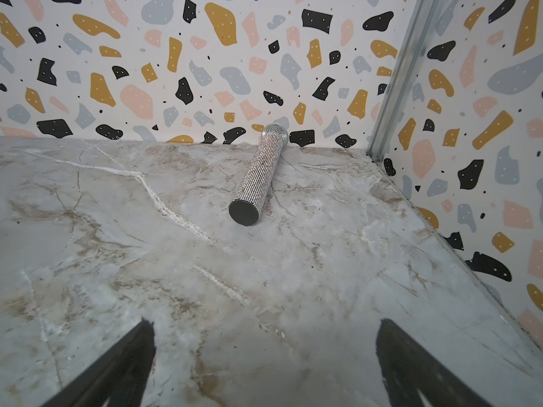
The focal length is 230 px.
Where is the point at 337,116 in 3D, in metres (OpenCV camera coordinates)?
(0.140, -0.172, 0.487)

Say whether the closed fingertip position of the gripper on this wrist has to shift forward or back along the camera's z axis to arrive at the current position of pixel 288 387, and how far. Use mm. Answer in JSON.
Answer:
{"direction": "forward", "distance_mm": 70}

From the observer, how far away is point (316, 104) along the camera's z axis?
0.469 m

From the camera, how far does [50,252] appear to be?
9.02 inches

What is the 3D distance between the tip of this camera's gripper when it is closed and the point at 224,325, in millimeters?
114

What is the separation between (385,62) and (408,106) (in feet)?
0.298

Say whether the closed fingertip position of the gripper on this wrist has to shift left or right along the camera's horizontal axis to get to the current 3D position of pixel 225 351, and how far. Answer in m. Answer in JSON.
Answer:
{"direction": "left", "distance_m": 0.033}

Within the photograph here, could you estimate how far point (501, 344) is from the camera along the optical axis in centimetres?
20.3

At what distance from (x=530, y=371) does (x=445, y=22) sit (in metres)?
0.444

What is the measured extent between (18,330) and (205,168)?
267 mm

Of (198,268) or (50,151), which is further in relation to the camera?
(50,151)

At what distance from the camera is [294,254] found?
257 mm

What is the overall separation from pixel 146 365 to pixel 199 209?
0.225m

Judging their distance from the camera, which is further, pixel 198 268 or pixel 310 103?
pixel 310 103

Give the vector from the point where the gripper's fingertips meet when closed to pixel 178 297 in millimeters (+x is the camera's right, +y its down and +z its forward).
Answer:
(-81, 31, 112)

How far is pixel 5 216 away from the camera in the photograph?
26.0 centimetres

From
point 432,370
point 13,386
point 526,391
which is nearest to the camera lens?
point 432,370

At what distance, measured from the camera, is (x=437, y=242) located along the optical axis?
0.962 feet

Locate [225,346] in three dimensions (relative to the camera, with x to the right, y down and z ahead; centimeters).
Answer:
(-3.7, 10.5, 18.1)

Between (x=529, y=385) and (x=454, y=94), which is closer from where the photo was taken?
(x=529, y=385)

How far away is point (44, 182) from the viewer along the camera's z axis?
0.312m

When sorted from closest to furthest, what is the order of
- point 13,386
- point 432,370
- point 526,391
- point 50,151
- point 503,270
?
1. point 432,370
2. point 13,386
3. point 526,391
4. point 503,270
5. point 50,151

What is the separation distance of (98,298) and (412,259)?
1.057ft

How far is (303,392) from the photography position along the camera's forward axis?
163mm

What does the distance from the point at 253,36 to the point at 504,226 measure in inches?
17.65

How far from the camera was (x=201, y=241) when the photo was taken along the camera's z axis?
0.258m

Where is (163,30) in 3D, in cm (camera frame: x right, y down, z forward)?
(-18.2, -27.1, 37.6)
